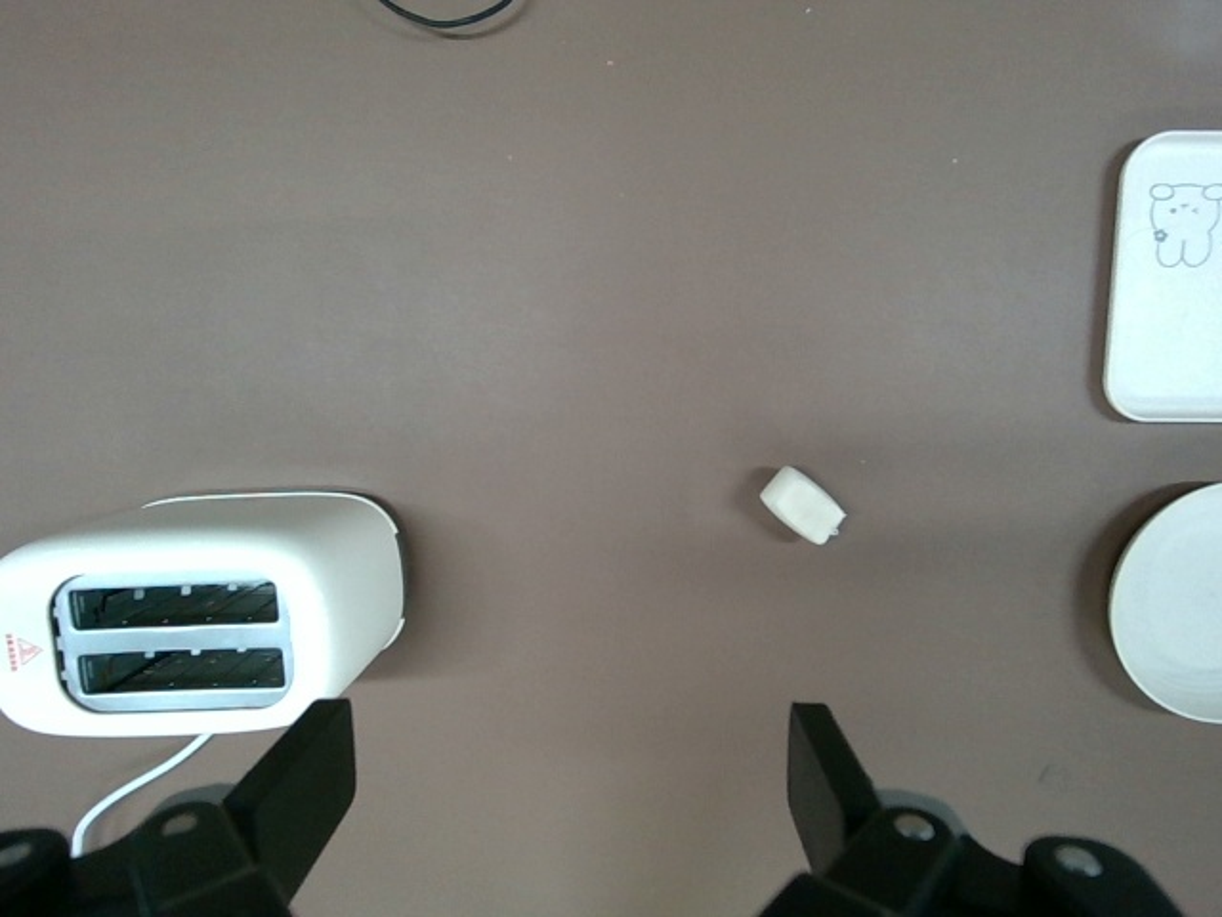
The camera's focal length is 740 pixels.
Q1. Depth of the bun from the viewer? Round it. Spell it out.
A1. twenty-two inches

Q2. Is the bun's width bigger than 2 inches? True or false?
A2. false

